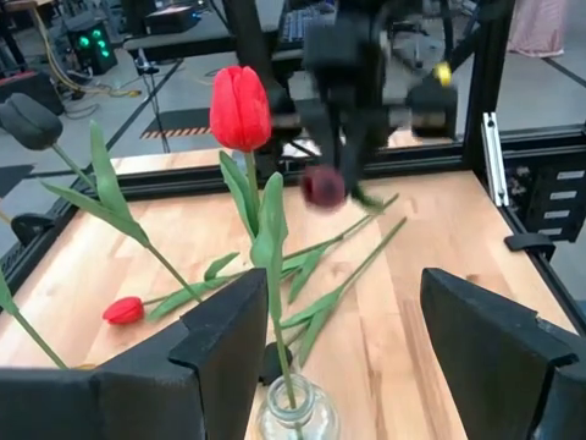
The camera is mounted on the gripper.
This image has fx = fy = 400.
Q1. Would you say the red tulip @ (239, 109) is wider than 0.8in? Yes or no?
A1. Yes.

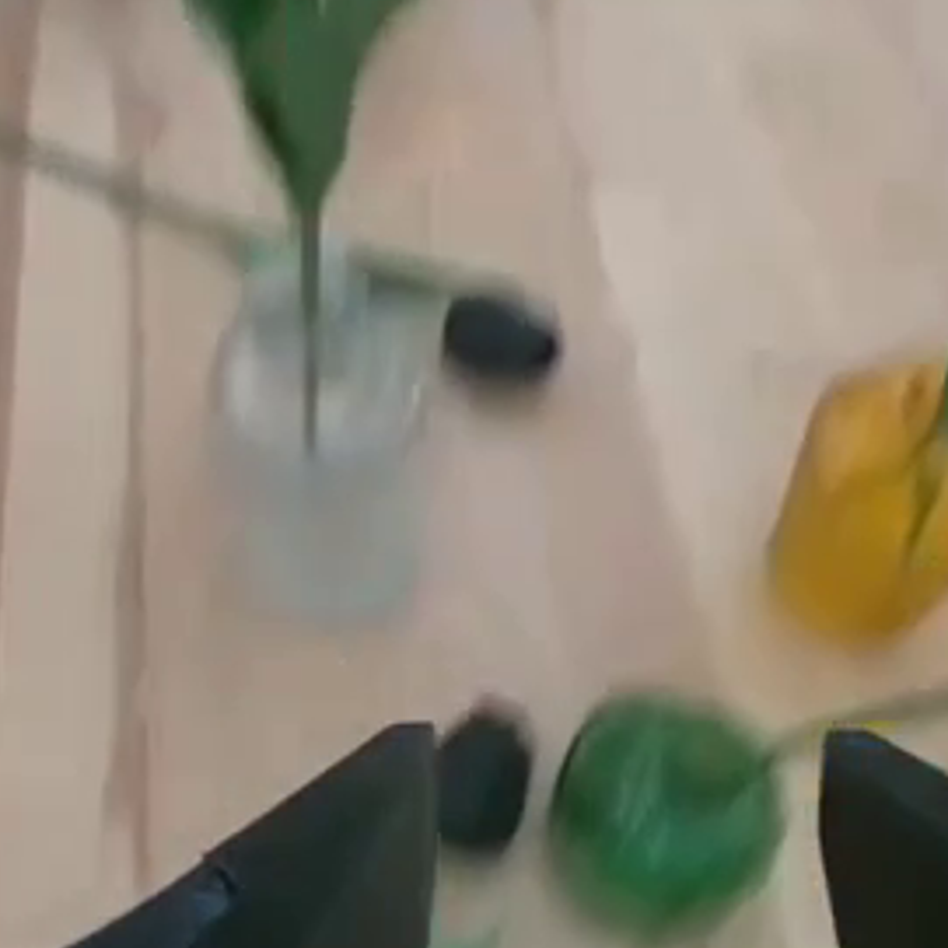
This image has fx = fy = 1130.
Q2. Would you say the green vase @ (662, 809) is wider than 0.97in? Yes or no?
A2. Yes.

